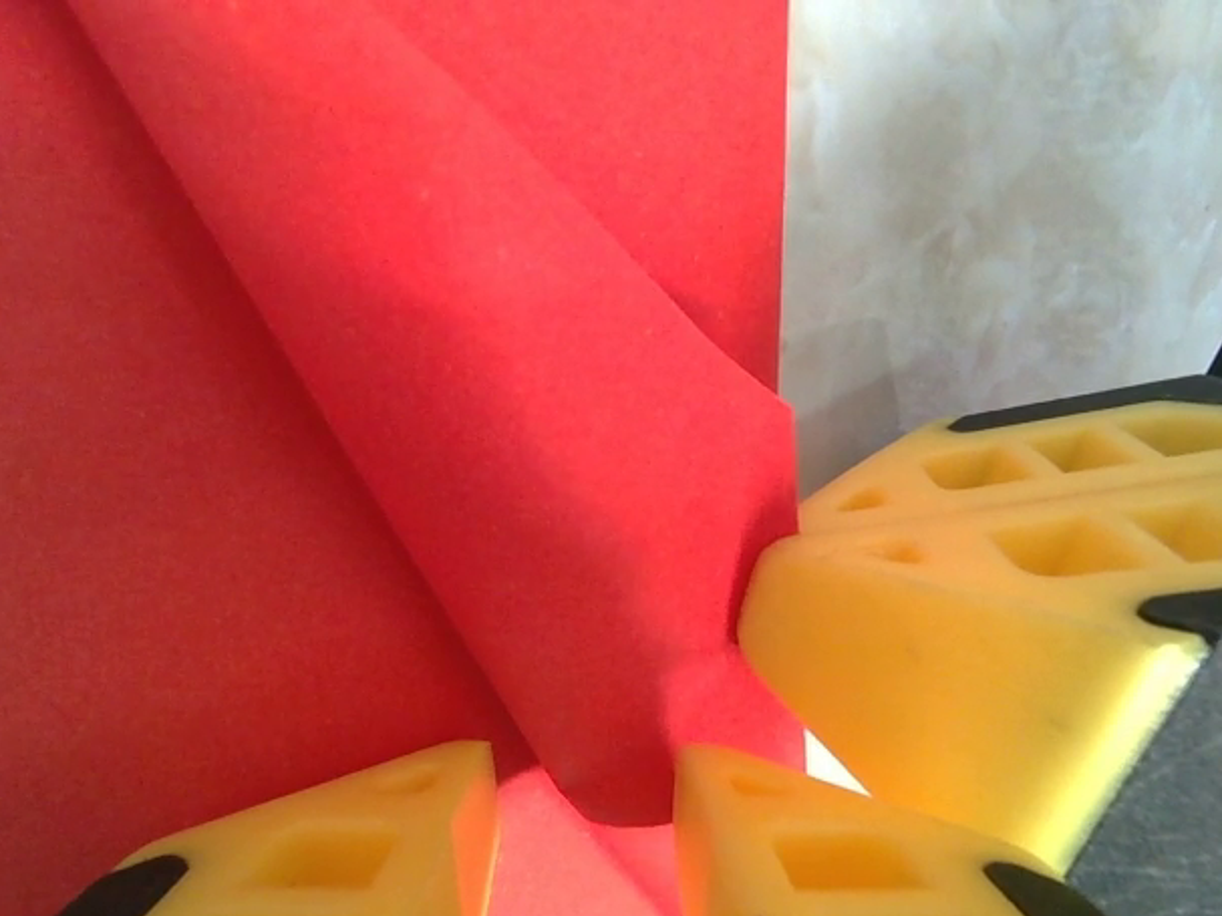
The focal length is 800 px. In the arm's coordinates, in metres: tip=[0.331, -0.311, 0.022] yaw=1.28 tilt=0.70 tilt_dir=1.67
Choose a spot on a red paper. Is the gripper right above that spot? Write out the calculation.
Red paper: at (202, 633)
Where the gripper would land: (581, 777)
Offset right in the picture ~ -0.038 m
Offset up in the picture ~ 0.025 m
Picture right, in the arm's axes = (cos(yaw), sin(yaw)) = (cos(1.28), sin(1.28)) = (0.287, 0.958)
Picture up, in the arm's axes = (-sin(yaw), cos(yaw)) = (-0.958, 0.287)
Move = offset right * picture right + offset up * picture up = -0.038 * (0.287, 0.958) + 0.025 * (-0.958, 0.287) = (-0.035, -0.029) m
Goal = tip + move = (0.331, -0.311) + (-0.035, -0.029) = (0.296, -0.340) m
Length of the move = sqrt((-0.035)**2 + (-0.029)**2) = 0.045 m
Lined up (within 0.02 m)? 0.045 >= 0.02, so no
